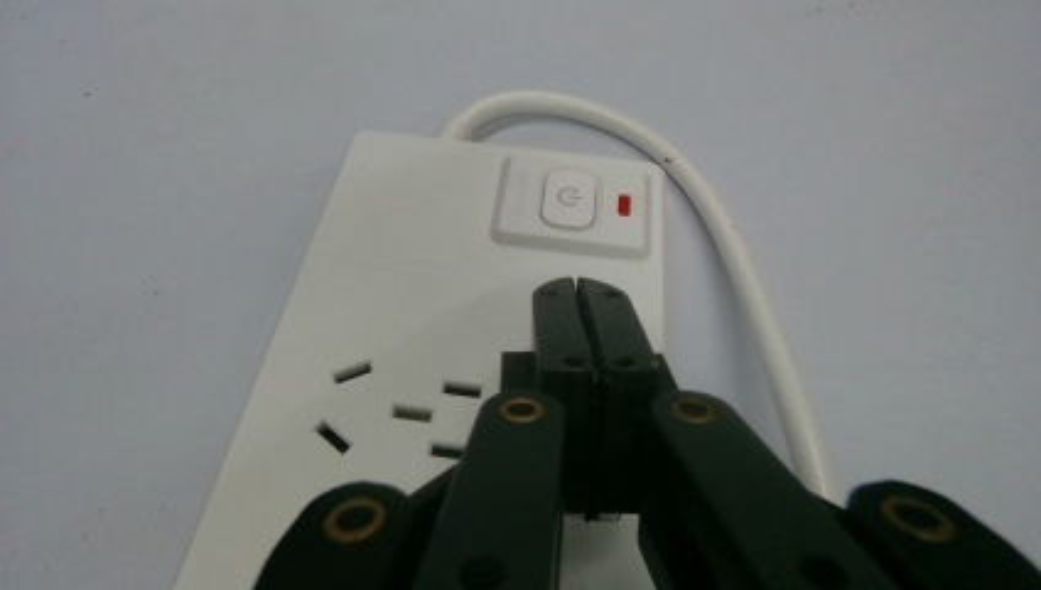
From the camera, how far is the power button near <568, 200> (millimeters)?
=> 132 mm.
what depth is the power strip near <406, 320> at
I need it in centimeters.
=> Maybe 11.8 cm.
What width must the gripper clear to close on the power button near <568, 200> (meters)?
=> Something like 0.013 m.
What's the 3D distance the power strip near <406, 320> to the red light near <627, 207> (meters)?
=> I'd say 0.060 m.
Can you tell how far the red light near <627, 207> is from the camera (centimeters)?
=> I'd say 13.3 cm.
